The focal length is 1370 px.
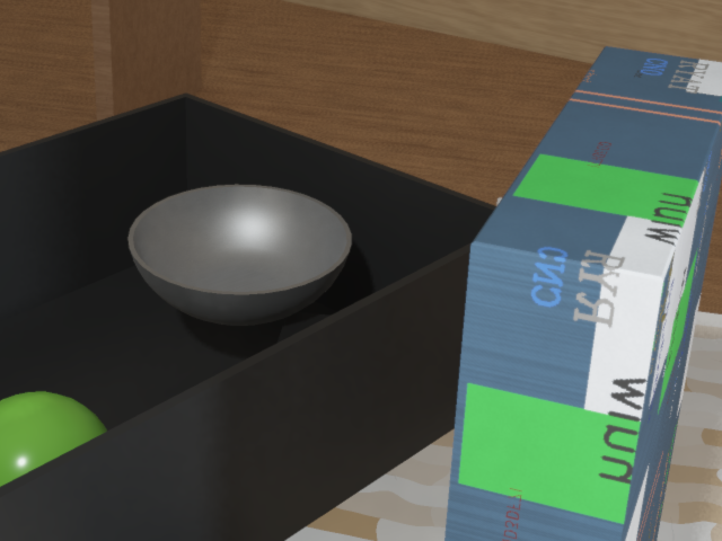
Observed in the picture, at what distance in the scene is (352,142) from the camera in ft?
9.54

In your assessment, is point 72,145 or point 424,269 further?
point 72,145

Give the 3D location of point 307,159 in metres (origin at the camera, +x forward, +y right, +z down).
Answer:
(0.916, -0.036, -0.075)

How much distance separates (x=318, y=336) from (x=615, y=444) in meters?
0.30

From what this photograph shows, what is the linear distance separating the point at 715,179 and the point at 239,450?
27.2 cm

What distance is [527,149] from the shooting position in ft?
9.56

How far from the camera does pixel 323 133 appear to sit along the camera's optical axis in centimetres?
294.6

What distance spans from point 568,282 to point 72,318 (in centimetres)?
59.7

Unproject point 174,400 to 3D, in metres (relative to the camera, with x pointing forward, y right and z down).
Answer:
(0.623, -0.085, 0.060)

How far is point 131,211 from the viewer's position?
3.193ft

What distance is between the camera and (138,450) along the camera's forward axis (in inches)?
23.99

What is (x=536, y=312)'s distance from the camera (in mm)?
389

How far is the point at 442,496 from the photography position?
76.7 centimetres

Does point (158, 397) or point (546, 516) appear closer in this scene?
point (546, 516)

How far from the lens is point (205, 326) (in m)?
0.92

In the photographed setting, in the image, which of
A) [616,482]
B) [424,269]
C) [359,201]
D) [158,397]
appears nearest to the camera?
[616,482]

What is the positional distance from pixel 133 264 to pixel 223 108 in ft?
0.44
